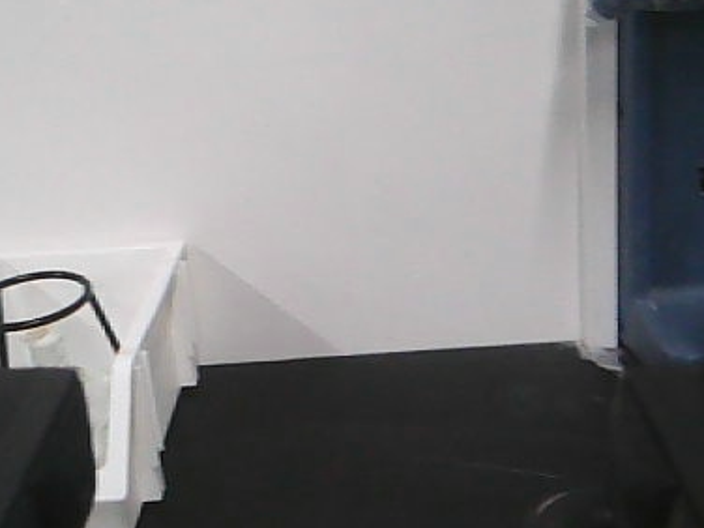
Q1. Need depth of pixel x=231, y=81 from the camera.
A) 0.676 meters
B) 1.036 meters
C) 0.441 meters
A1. A

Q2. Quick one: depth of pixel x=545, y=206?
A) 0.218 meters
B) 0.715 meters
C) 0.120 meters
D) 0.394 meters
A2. B

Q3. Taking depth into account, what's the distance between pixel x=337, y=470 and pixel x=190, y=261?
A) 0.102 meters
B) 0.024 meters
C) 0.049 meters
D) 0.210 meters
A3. D

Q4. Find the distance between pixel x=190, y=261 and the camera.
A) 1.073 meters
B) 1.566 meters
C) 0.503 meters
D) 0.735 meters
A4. D

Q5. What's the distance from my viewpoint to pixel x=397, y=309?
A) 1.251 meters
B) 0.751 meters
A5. B

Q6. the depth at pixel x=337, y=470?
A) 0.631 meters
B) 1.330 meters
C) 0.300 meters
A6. A

